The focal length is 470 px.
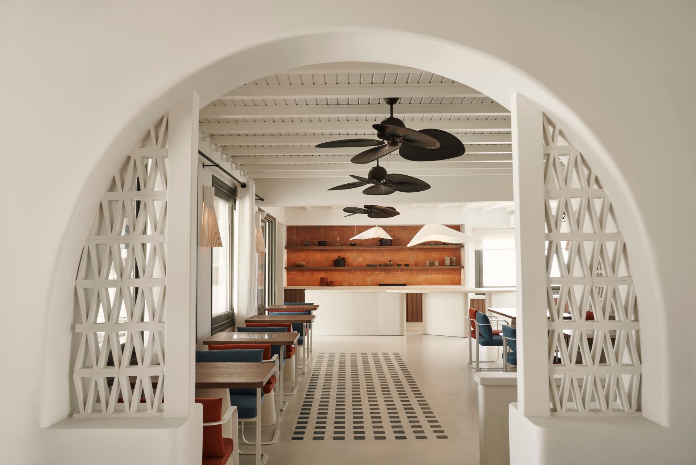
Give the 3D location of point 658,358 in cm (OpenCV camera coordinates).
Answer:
(140, 57, 213)

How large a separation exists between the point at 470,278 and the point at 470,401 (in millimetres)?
6722

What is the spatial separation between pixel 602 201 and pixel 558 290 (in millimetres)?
9741

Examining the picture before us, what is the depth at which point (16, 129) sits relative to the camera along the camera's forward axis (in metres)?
2.14

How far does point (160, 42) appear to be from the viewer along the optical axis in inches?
84.6

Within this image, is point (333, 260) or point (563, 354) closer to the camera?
point (563, 354)

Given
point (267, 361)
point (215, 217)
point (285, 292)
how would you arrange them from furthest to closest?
point (285, 292), point (215, 217), point (267, 361)

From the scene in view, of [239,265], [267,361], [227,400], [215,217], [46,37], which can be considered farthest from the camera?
[239,265]

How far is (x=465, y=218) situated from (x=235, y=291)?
22.6ft

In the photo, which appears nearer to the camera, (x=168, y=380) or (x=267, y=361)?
(x=168, y=380)

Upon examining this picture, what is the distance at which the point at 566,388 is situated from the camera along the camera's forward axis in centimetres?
224

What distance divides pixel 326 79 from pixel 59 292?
2575 millimetres

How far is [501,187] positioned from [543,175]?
220 inches

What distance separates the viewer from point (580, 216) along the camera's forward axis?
2.30m

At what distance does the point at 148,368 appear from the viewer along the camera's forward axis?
7.26ft

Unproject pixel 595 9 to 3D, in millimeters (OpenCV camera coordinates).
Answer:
(1147, -1032, 2186)

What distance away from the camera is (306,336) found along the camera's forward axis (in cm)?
741

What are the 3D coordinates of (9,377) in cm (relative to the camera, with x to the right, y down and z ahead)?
(-147, 63, 206)

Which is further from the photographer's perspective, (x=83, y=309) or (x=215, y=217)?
(x=215, y=217)

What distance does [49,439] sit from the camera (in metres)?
2.06

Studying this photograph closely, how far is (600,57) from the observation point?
7.16 feet

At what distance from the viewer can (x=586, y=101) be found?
2156 millimetres

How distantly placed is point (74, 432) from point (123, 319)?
1454 mm
